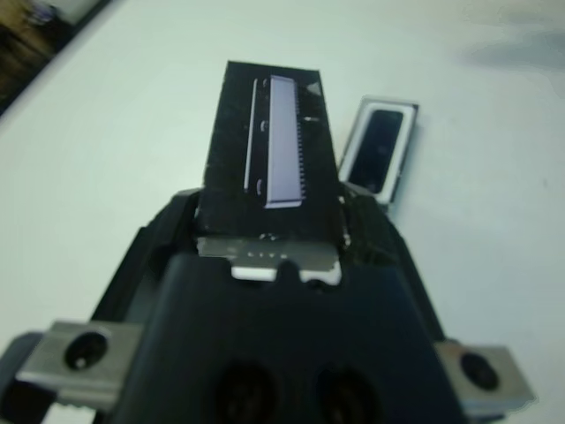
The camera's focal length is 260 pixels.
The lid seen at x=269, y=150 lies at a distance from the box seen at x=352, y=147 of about 0.16 m.
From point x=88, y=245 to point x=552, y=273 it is 0.43 m.
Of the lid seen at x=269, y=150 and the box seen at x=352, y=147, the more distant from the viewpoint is the box.
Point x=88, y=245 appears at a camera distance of 0.29 m.
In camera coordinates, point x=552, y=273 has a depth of 0.18 m.
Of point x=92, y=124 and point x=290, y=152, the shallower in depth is point x=290, y=152.
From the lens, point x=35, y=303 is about 0.28 m away.
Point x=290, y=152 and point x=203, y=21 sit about 0.46 m from each other.
